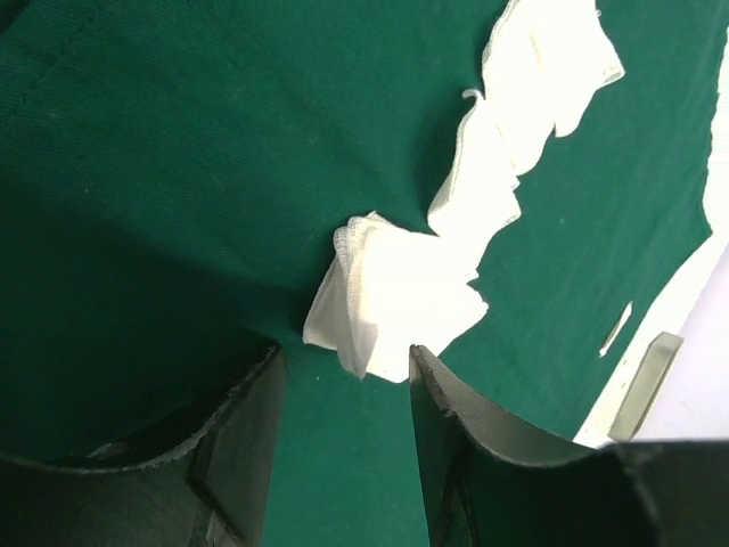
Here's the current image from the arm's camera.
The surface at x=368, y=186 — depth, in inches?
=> Its depth is about 5.6in.
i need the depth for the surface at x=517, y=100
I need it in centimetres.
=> It's about 17.5cm away.
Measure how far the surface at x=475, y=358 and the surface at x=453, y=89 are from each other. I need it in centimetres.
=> Best guess: 15.4cm.
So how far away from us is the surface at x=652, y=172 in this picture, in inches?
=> The surface at x=652, y=172 sits about 13.2in away.
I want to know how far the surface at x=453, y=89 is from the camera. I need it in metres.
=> Roughly 0.152m.
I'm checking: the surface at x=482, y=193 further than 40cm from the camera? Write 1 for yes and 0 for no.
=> 0
